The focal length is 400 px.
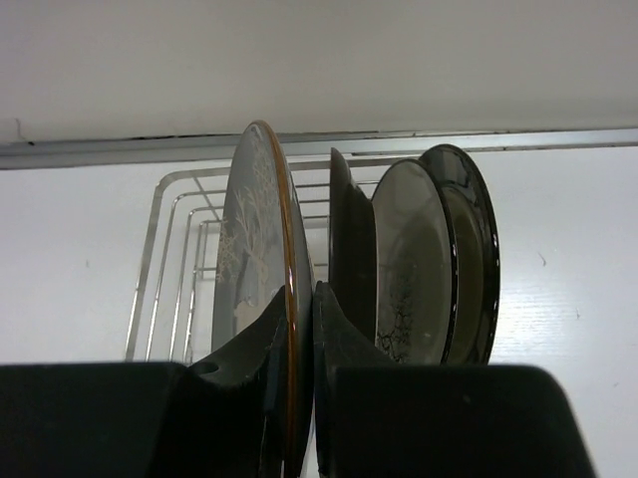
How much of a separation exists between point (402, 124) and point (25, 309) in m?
0.550

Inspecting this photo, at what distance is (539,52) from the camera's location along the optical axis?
433 millimetres

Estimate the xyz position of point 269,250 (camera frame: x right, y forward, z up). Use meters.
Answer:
(-0.025, 0.195, -0.004)

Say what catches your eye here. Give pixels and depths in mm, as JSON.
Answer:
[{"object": "grey round plate", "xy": [255, 229], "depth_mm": 217}]

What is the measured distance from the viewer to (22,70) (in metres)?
0.480

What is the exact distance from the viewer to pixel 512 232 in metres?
0.469

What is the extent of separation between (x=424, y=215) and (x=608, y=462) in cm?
30.8

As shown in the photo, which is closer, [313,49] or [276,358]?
[276,358]

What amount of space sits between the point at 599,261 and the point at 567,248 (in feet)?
0.115

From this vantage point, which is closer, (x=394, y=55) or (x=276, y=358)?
(x=276, y=358)

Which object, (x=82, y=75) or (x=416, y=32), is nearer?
(x=416, y=32)

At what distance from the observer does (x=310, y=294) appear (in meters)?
0.128

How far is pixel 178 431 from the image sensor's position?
0.105 ft

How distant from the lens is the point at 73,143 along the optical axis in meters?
0.599

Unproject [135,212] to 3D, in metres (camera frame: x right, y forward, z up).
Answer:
(-0.254, 0.536, 0.040)

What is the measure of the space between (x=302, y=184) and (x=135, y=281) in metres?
0.247

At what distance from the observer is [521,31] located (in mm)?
411

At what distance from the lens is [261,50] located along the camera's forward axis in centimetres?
44.4
